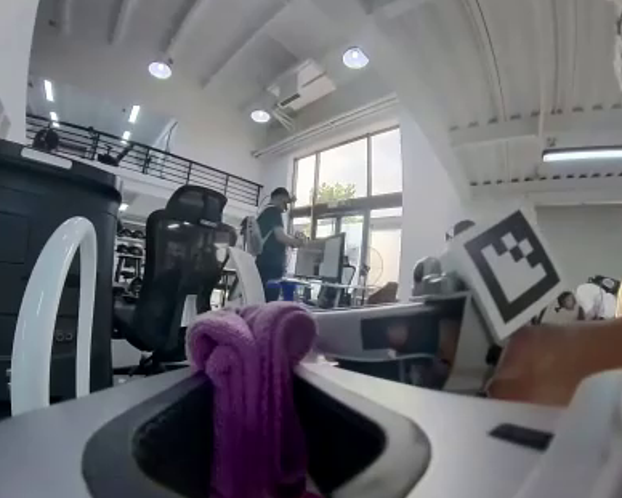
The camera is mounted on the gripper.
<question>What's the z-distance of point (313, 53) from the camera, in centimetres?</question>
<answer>432.9 cm</answer>
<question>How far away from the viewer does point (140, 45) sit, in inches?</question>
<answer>138.0 in</answer>
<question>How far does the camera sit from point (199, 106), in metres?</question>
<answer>5.065 m</answer>
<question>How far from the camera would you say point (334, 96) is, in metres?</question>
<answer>5.291 m</answer>
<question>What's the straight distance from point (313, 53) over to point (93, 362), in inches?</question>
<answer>232.7 in</answer>
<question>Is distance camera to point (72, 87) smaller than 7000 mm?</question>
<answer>Yes</answer>
